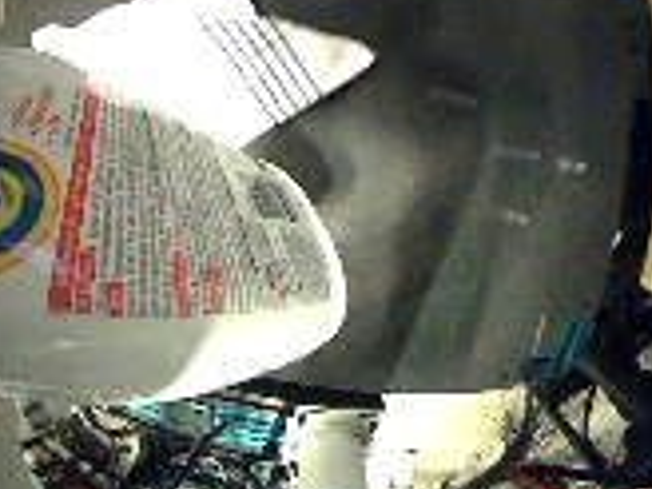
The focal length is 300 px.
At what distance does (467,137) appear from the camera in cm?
25.2

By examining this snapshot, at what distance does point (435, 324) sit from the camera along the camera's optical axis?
1.007 feet

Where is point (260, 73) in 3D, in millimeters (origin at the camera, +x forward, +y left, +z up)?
(220, 57, 140)

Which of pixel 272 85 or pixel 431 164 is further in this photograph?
pixel 431 164

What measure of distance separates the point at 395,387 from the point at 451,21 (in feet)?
1.278

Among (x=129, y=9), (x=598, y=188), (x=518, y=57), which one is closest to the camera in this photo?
(x=129, y=9)

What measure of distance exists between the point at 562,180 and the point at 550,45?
0.147 meters

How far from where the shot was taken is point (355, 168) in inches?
10.37

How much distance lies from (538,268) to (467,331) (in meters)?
0.102

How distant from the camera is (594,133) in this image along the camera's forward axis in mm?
245

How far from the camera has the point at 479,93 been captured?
24.0 cm

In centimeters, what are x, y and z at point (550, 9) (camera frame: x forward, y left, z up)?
(20.8, -25.7, 23.6)

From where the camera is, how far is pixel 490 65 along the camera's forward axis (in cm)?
23.1

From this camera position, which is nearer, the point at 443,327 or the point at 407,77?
the point at 407,77

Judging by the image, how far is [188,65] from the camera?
0.212m

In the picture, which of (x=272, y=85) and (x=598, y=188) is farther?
(x=598, y=188)

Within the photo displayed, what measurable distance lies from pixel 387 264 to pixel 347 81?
0.175 metres

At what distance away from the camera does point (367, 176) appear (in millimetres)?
265

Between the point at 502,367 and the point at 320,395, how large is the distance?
0.870 feet

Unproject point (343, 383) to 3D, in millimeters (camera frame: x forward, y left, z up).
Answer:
(331, -19, -155)

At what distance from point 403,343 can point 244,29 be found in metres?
0.337

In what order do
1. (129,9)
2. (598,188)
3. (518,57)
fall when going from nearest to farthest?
(129,9) → (518,57) → (598,188)

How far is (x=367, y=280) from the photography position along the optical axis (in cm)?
29.4
